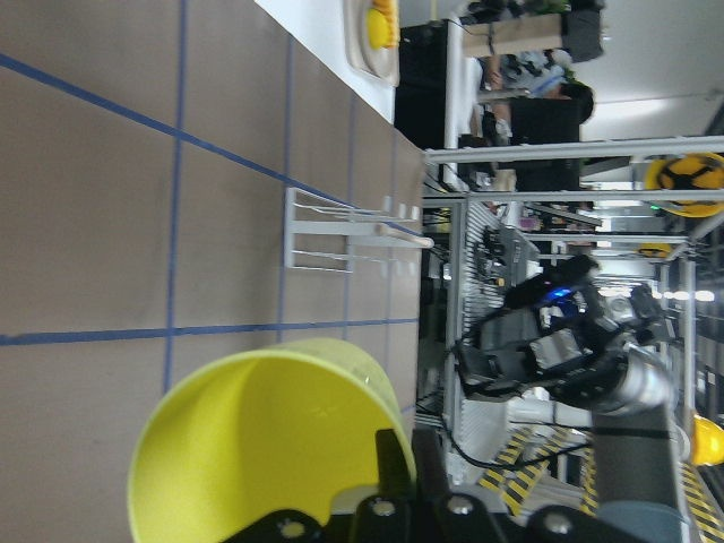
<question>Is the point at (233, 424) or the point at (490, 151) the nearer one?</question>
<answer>The point at (233, 424).</answer>
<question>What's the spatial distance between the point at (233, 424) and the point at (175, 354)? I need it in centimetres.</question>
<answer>Roughly 48cm.</answer>
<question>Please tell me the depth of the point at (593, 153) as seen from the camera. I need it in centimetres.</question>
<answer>Roughly 135cm.</answer>
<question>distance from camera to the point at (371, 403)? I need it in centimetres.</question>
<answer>Roughly 20cm.</answer>
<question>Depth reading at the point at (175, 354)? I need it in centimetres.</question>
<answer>Roughly 64cm.</answer>
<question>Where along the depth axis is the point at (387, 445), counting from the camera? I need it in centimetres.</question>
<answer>Roughly 15cm.</answer>
